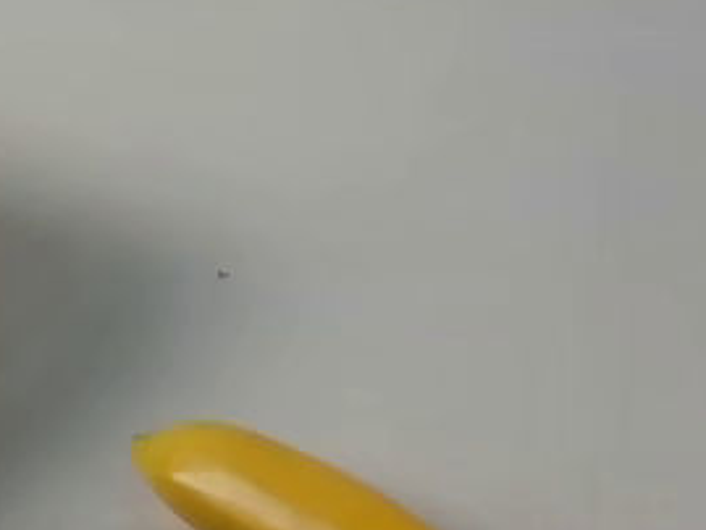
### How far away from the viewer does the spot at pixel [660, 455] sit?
Approx. 47.7 cm

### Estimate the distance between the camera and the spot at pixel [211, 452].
Approx. 45.4 cm

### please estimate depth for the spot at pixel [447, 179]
Approx. 57.8 cm

